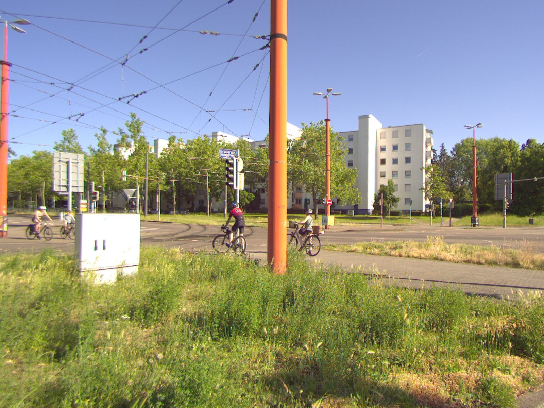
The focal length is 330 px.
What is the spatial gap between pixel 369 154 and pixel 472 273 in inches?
2553

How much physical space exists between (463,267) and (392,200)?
51.7 metres

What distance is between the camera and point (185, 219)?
136ft

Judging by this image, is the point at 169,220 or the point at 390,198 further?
the point at 390,198

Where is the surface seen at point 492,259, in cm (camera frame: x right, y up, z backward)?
(676, -164, -978)

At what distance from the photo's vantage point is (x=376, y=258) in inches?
402

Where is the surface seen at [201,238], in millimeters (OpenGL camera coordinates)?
(-3854, -1842, -18916)

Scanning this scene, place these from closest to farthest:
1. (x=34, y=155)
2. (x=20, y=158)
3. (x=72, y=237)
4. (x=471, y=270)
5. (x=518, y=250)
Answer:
(x=72, y=237) → (x=471, y=270) → (x=518, y=250) → (x=34, y=155) → (x=20, y=158)

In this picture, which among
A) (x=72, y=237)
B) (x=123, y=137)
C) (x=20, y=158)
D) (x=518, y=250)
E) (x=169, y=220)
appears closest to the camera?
(x=72, y=237)

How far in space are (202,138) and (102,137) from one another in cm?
1491

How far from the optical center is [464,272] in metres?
7.83

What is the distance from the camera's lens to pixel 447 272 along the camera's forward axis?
793cm

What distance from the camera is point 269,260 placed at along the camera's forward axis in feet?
24.7

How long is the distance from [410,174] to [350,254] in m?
63.4

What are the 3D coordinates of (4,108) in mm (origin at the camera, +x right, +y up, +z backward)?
(-15969, 5519, -21349)

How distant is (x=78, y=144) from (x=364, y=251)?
5965 cm

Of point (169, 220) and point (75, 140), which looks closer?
point (169, 220)

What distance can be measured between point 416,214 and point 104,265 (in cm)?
6030

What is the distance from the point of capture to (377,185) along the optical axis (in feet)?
236

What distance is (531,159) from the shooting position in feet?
183

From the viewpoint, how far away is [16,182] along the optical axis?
74.3 m

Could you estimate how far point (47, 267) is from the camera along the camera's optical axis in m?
6.44

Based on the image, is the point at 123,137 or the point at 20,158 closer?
the point at 123,137
